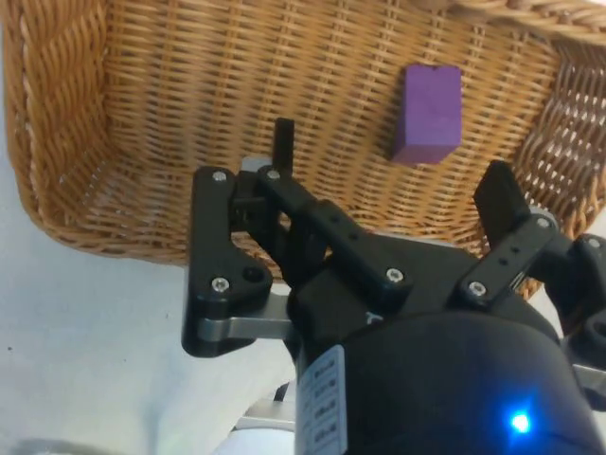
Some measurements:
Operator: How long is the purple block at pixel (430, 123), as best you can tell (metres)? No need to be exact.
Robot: 0.05 metres
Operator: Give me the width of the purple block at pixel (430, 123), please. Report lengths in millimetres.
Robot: 31 millimetres
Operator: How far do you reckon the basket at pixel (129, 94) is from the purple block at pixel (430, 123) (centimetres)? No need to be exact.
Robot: 16 centimetres
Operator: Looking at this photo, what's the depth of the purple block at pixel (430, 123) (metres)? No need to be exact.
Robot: 0.30 metres
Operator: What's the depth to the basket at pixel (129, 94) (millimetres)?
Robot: 305 millimetres
